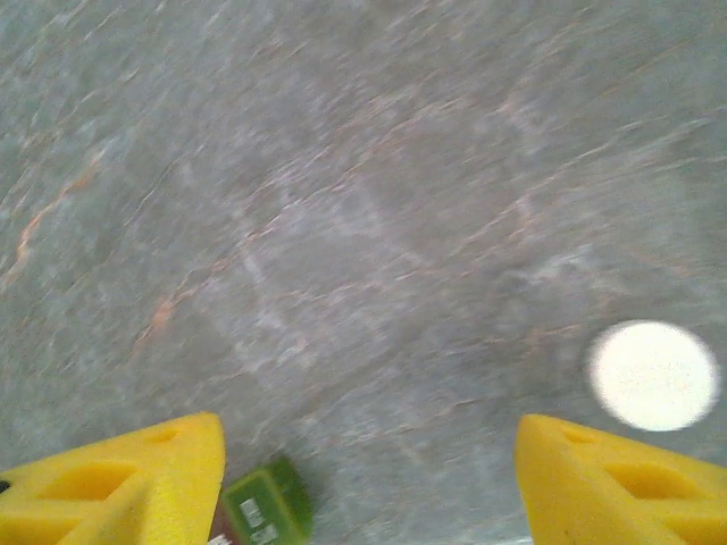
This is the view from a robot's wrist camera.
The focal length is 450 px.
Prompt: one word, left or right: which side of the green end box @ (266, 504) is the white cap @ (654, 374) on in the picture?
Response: Right

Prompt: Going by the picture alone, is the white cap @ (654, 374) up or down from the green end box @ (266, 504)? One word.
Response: Up

